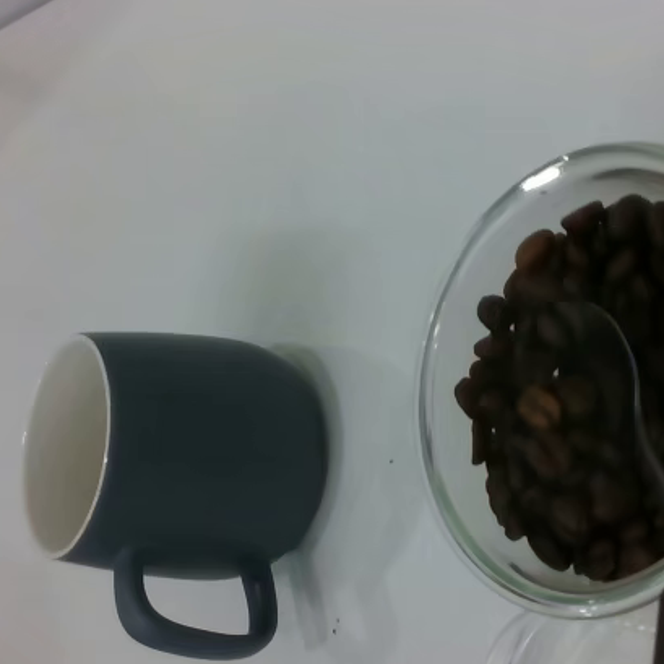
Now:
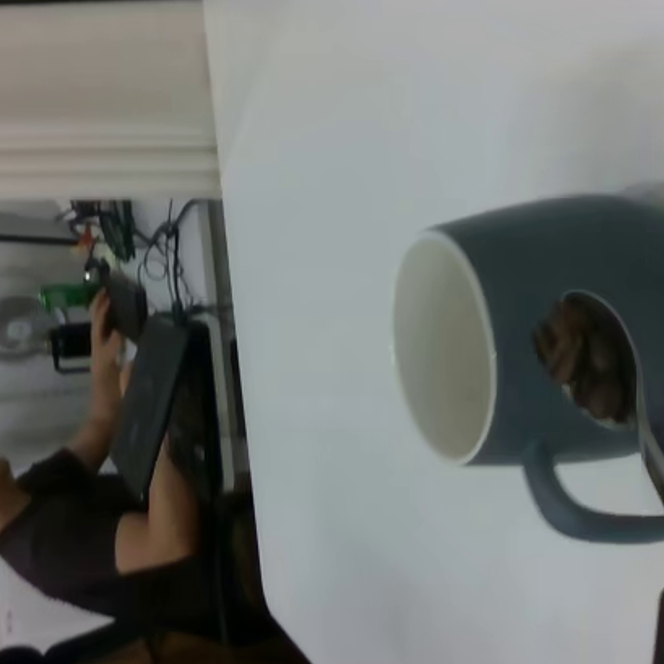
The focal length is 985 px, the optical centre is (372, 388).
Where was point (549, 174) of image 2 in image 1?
[219, 319]
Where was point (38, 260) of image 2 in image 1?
out of view
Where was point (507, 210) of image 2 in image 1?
[159, 336]
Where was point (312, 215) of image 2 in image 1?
[6, 303]
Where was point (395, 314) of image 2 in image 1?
[35, 406]
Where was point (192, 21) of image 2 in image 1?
out of view
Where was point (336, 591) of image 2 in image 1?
out of view
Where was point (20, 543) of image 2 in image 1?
out of view
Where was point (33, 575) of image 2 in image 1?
out of view
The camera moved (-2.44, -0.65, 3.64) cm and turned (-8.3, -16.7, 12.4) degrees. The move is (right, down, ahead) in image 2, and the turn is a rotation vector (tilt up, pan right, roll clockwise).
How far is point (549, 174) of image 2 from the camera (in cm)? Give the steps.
Same point in image 1: (219, 319)
Lens distortion: small
Corrected for the turn = (219, 319) rotated by (8.3, 16.7, -12.4) degrees = (479, 178)
Parallax in x = 479 - 549 = -70 px
Pixels from centre = 479 - 372 = 107 px
Depth = (focal length * move right - pixels from centre * move ahead) / parallax = (985 * (-2.44) - 107 * 3.64) / (-70) = (-2403.4 - 389.48) / (-70) = -2792.88 / (-70) = 39.9 cm
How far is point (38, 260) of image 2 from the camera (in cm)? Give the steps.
Same point in image 1: out of view, so can't triangulate
Estimated depth ≈ 263.2 cm
